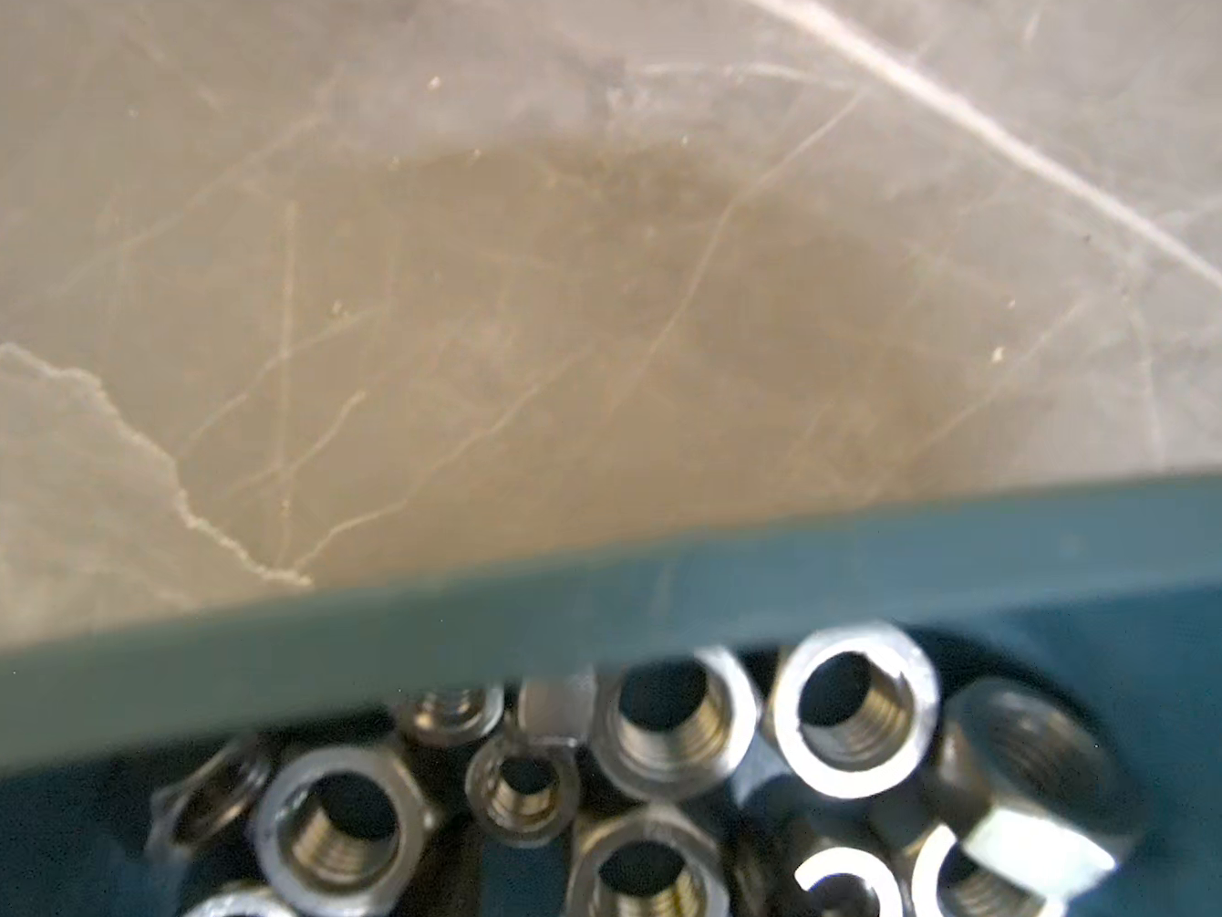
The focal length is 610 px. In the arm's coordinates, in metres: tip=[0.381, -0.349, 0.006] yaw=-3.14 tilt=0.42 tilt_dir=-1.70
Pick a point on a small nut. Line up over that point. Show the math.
Small nut: at (339, 860)
Spot straight below the gripper: (596, 850)
Gap right in the picture: about -0.038 m
Gap up in the picture: about 0.002 m
Picture right, in the arm's axes = (cos(yaw), sin(yaw)) = (cos(-3.14), sin(-3.14)) = (-1.000, -0.002)
Picture up, in the arm's axes = (-sin(yaw), cos(yaw)) = (0.002, -1.000)
Move = gap right * picture right + gap up * picture up = -0.038 * (-1.000, -0.002) + 0.002 * (0.002, -1.000) = (0.038, -0.002) m
Target = tip + move = (0.381, -0.349) + (0.038, -0.002) = (0.419, -0.351) m
Length of the move = sqrt(0.038^2 + (-0.002)^2) = 0.038 m
Lined up already (within 0.02 m)? 0.038 >= 0.02, so no
